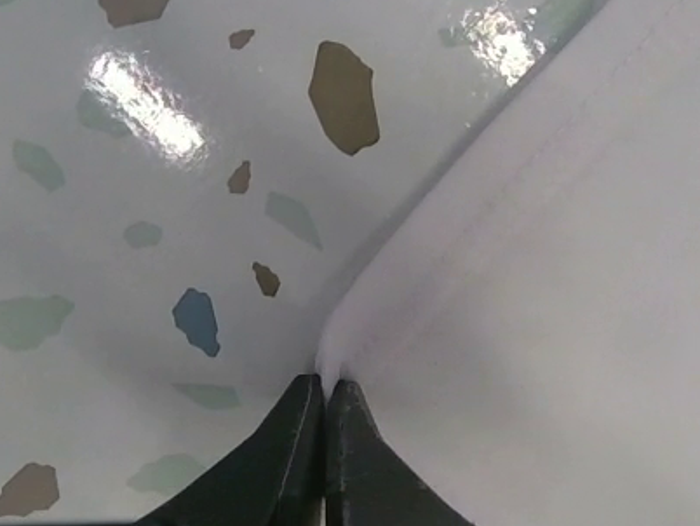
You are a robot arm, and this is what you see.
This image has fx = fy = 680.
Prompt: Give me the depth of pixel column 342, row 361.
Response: approx. 0.148 metres

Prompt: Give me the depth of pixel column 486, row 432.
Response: approx. 0.154 metres

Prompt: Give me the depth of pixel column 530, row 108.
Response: approx. 0.131 metres

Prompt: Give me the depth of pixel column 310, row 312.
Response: approx. 0.145 metres

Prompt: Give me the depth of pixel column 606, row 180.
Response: approx. 0.135 metres

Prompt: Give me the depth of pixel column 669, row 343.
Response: approx. 0.146 metres

